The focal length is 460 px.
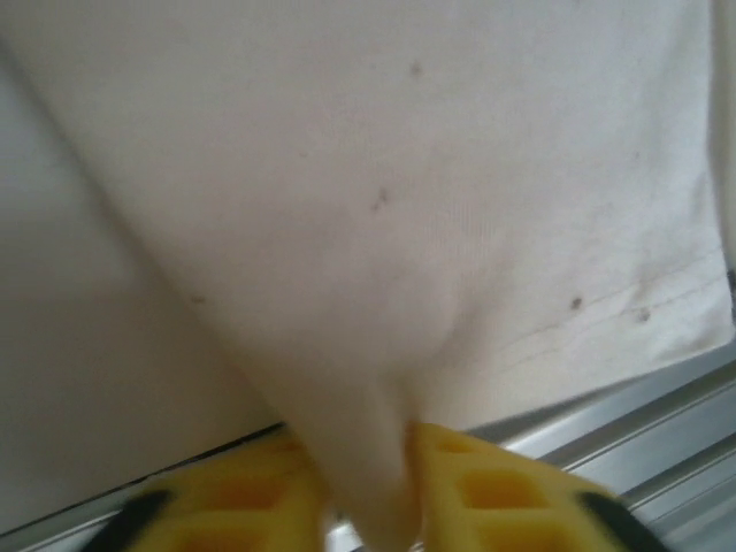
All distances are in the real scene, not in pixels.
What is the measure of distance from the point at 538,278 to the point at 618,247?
0.019m

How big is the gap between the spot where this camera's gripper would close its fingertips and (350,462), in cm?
1.2

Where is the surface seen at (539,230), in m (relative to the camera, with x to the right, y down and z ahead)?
(0.032, -0.009, 0.083)

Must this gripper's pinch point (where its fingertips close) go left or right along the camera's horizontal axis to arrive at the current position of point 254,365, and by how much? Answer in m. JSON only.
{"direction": "left", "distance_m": 0.019}

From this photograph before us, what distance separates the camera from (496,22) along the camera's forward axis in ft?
0.224

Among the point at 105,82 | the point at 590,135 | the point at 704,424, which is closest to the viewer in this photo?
the point at 105,82

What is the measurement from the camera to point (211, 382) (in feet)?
0.248

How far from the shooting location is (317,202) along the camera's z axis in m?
0.068

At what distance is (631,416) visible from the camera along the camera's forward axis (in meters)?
0.116

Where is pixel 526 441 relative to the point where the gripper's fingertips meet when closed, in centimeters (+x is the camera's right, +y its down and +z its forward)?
(3.5, 0.3, 0.9)

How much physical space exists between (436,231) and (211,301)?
1.49 inches

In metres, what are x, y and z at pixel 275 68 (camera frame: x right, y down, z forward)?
(-0.012, -0.028, 0.060)

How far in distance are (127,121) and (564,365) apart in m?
0.089

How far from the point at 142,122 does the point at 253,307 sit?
1.17 inches

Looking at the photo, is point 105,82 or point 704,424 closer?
point 105,82

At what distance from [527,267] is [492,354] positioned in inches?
0.75

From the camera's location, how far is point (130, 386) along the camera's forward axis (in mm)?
72

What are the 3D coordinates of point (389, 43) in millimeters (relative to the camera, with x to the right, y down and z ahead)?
(3, -33, 64)

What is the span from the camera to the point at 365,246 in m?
0.073

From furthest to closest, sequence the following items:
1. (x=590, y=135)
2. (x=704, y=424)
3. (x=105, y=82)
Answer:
(x=704, y=424), (x=590, y=135), (x=105, y=82)

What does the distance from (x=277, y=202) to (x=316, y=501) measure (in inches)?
1.72

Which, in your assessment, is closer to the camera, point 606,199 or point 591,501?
point 591,501

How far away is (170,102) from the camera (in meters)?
0.059

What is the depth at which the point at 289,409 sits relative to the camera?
77 mm

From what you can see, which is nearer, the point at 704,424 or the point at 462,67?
the point at 462,67

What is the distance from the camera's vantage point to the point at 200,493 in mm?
64

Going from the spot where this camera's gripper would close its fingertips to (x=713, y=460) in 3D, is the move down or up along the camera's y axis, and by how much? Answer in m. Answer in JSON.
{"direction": "down", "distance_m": 0.020}
